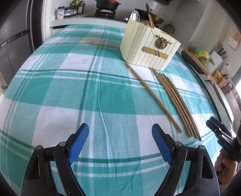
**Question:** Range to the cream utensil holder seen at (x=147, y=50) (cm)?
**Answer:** about 22.3 centimeters

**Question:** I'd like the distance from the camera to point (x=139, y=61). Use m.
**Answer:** about 0.254 meters

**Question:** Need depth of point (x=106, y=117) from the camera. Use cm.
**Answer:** about 15.0 centimeters

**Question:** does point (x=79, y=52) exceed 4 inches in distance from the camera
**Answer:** yes

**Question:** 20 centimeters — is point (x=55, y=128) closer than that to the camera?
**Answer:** yes

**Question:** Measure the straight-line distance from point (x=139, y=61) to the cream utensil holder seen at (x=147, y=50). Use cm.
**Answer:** about 4.4 centimeters

